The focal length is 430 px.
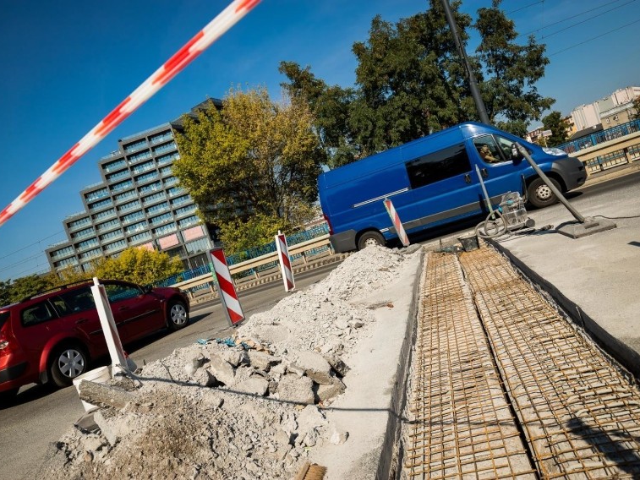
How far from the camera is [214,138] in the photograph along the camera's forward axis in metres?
28.5

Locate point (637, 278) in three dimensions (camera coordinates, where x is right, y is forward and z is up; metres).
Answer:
(2.74, 3.69, -0.33)

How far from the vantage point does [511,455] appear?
2.31 metres

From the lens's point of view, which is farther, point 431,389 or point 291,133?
point 291,133

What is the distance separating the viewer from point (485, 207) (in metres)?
11.7

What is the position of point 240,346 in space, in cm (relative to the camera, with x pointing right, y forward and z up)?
(-80, 434, -107)

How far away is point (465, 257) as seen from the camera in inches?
334

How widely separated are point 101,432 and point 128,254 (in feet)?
153

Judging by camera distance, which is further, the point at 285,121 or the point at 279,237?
the point at 285,121

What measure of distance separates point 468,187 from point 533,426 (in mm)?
10012

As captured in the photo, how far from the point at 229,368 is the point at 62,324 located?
17.5 feet

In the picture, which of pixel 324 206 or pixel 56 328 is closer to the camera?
pixel 56 328

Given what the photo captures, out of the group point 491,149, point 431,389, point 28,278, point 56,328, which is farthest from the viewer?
point 28,278

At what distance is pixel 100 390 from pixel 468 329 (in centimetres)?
333

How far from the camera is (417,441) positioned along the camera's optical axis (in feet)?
9.01

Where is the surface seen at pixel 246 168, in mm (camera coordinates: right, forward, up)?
(-4969, 29207, 4830)

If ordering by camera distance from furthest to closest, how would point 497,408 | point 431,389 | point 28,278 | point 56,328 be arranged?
1. point 28,278
2. point 56,328
3. point 431,389
4. point 497,408

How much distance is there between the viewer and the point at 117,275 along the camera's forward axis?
1636 inches

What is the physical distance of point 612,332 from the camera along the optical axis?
2.84 metres

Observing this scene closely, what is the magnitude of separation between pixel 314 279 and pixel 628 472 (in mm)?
10488

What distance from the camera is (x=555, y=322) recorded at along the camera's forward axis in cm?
378

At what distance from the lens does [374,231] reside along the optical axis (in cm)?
1292

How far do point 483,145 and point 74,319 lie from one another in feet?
33.7
